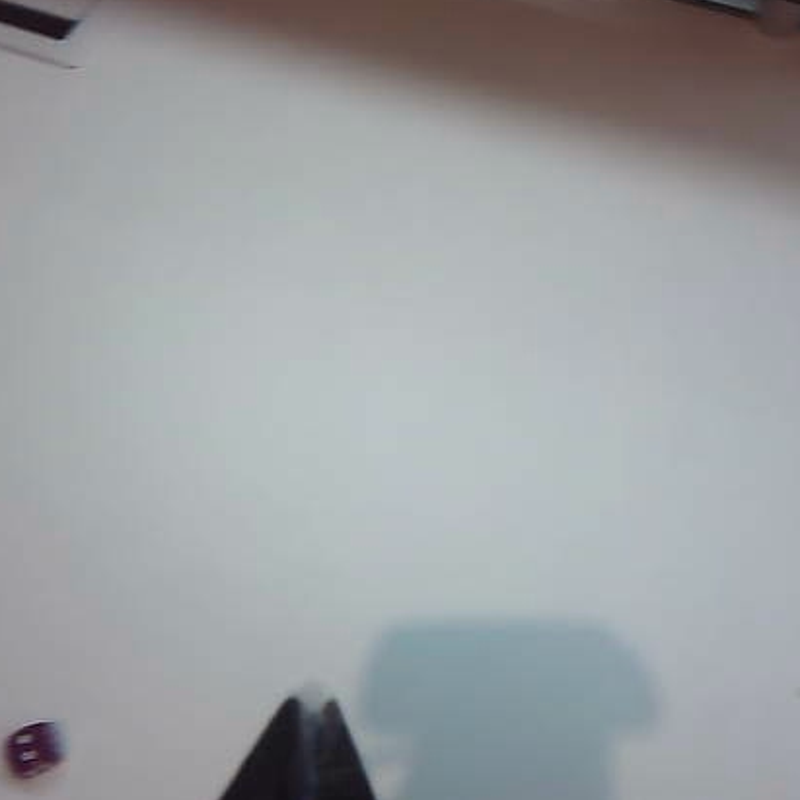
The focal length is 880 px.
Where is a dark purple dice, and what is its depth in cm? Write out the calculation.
Position in the image: (34, 748)
Edges: (23, 727), (44, 769)
Size in pixels = √((44 - 23)² + (769 - 727)²) = 47 px
Actual size ≈ 1.3 cm
Distance = focal length × actual size / size in pixels = 880 × 1.3 / 47 = 24.3 cm
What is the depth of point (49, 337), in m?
0.342
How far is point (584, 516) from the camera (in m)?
0.310
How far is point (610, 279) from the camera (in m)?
0.362
